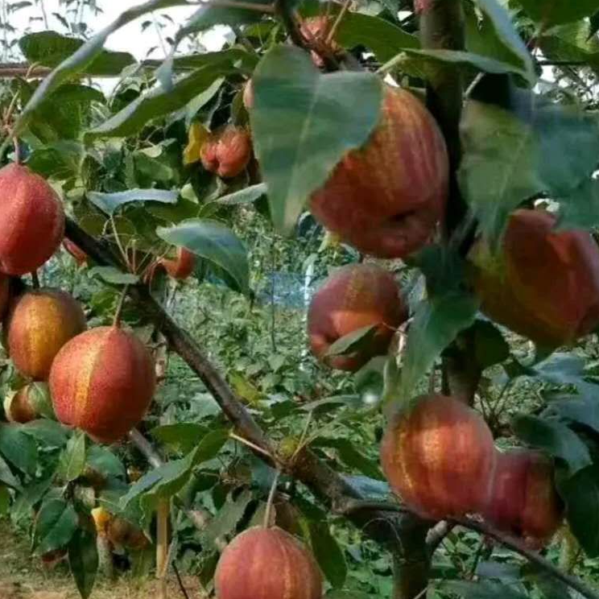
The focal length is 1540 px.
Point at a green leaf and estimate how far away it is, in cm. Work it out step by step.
Position in the image: (307, 125)
Edges: (276, 225), (321, 74)
Size in the image = sqrt((321 - 276)**2 + (225 - 74)**2) = 158 px
Physical size ~ 8.3 cm
Depth = focal length * physical size / size in the image = 1540 * 8.3 / 158 = 80.9 cm
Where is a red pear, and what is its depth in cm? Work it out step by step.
Position in the image: (389, 183)
Edges: (360, 250), (423, 105)
Size in the image = sqrt((423 - 360)**2 + (250 - 105)**2) = 158 px
Physical size ~ 9.0 cm
Depth = focal length * physical size / size in the image = 1540 * 9.0 / 158 = 87.7 cm
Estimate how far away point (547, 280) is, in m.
0.951
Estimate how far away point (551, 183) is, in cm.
85.9
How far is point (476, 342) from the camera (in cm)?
105.5
